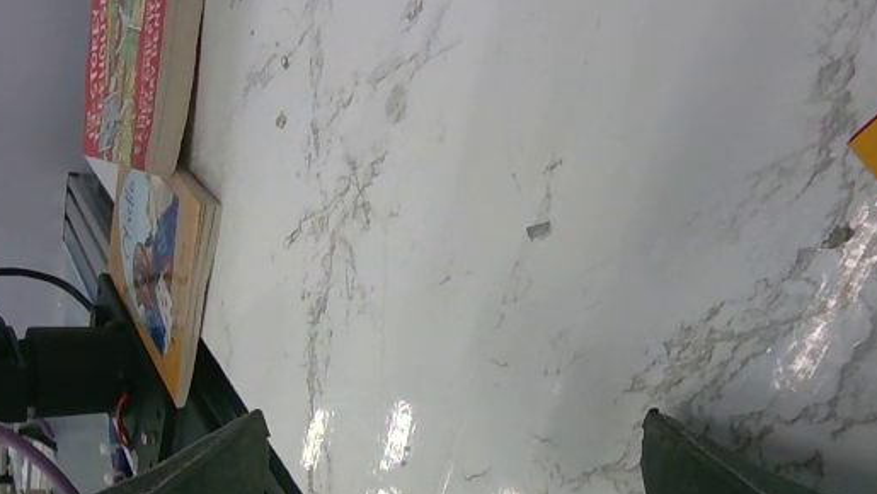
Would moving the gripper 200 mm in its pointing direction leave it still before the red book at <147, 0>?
yes
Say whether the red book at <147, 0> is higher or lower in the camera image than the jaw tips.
The red book at <147, 0> is higher in the camera image.
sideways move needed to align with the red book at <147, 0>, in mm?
About 183 mm to the left.
